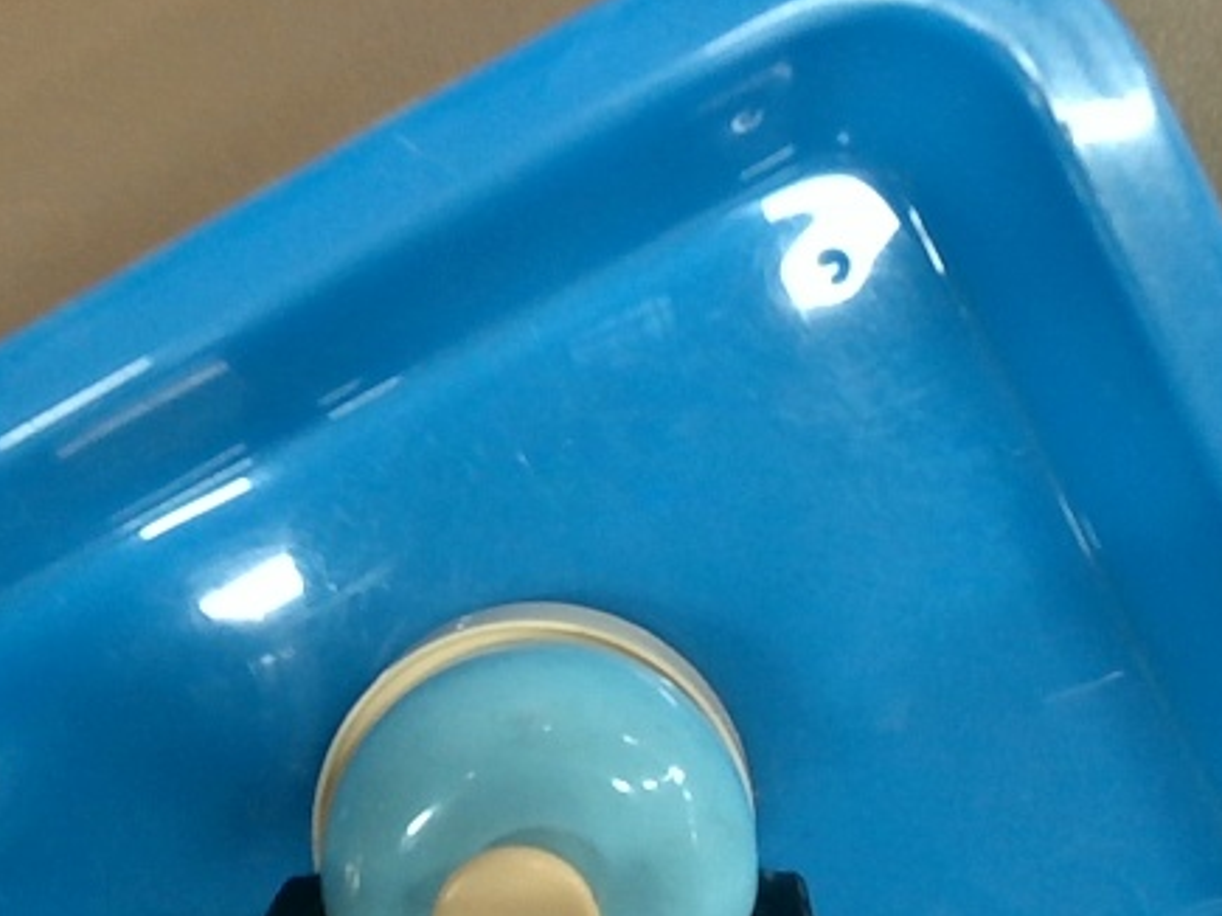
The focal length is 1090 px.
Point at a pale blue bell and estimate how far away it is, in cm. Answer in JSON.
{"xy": [540, 883], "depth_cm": 12.3}
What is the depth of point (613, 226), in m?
0.15
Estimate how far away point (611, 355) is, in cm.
16.4
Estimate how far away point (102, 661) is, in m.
0.17
